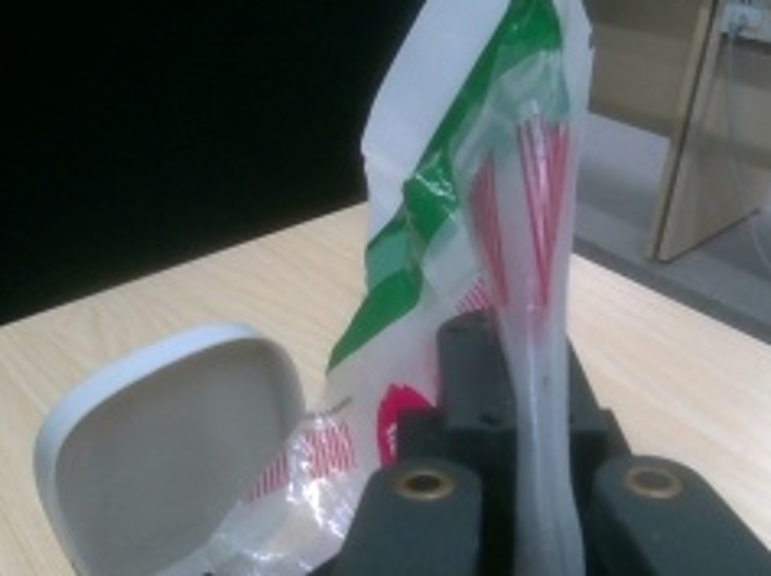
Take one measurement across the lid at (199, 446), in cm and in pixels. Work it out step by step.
True size ≈ 7.5 cm
Opposite edges: (53, 520), (300, 396)
Apparent size = sqrt((300 - 53)^2 + (520 - 396)^2) = 276 px
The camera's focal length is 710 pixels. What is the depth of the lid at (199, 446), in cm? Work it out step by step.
Depth = focal length * true size / apparent size = 710 * 7.5 / 276 = 19.3 cm
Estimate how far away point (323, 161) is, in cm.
92.7
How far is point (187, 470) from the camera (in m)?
0.200
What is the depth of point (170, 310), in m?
0.509
